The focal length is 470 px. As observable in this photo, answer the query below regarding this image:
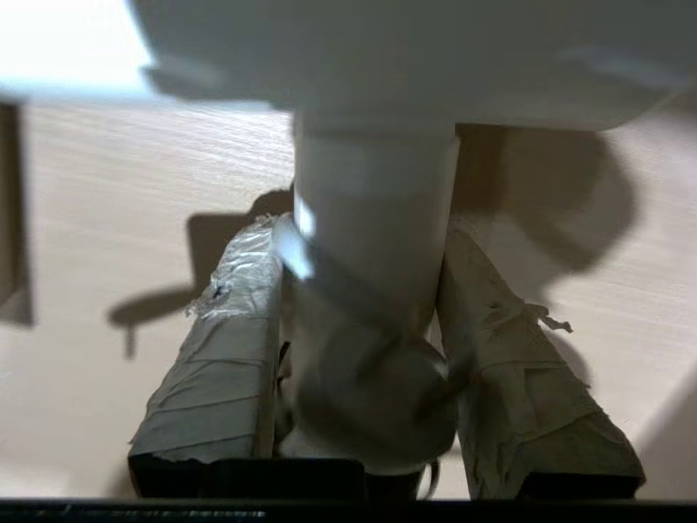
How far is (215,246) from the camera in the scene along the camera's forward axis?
15.9 cm

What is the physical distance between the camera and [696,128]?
14.5 cm

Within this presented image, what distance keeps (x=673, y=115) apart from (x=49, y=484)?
0.934 ft

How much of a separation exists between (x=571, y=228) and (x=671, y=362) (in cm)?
7.7

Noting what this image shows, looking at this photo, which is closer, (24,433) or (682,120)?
(682,120)

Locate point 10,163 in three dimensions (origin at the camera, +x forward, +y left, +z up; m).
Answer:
(0.139, 0.107, 0.031)

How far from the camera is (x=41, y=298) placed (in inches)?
6.41

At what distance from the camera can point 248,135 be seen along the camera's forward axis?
14.3 centimetres

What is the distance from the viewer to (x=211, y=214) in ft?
0.503

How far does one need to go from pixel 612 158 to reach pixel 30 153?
18.1 centimetres

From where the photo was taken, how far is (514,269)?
164mm

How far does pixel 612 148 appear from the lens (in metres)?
0.145

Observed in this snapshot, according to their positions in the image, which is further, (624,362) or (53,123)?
(624,362)

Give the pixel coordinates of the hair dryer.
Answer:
(375, 211)

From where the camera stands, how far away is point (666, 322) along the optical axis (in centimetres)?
17.6

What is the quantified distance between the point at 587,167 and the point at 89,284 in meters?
0.172

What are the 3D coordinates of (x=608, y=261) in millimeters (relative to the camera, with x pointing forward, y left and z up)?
(164, -88, 0)
